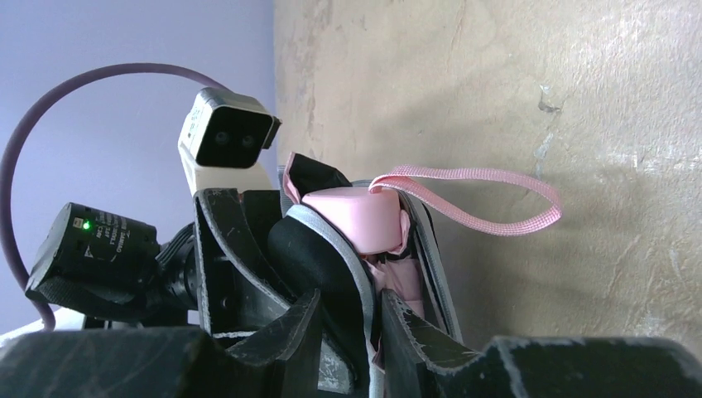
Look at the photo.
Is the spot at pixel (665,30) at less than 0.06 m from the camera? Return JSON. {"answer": false}
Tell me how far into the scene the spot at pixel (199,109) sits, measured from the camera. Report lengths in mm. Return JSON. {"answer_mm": 216}
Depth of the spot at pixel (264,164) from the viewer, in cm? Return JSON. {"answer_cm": 77.4}
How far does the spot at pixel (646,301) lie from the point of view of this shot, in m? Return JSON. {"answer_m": 0.122}
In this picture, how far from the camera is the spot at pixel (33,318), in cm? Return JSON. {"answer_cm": 65.5}
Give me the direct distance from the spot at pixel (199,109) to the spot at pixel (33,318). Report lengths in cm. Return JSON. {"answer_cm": 71.9}
